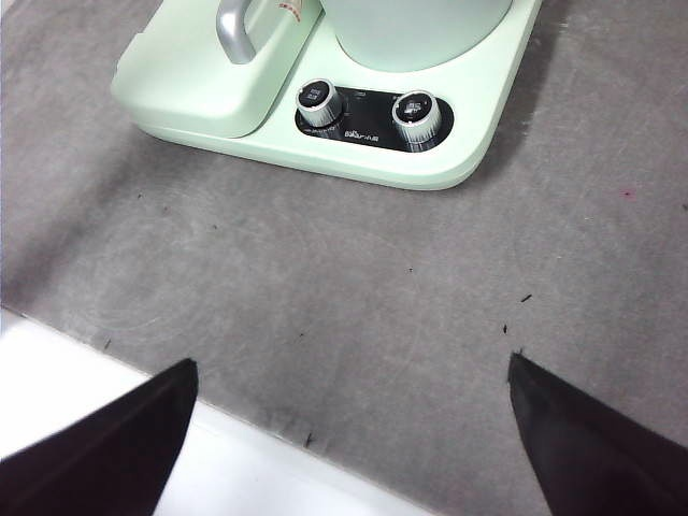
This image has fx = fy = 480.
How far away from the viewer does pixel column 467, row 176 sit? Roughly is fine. ~36 centimetres
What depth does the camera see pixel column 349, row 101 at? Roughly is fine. ~39 centimetres
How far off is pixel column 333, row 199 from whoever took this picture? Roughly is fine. ~43 centimetres
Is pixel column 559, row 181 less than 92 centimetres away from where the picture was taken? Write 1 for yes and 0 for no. 1
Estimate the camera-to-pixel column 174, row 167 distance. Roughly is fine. ~51 centimetres
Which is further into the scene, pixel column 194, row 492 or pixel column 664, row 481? pixel column 194, row 492
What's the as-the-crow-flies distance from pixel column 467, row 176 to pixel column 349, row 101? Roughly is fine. ~11 centimetres
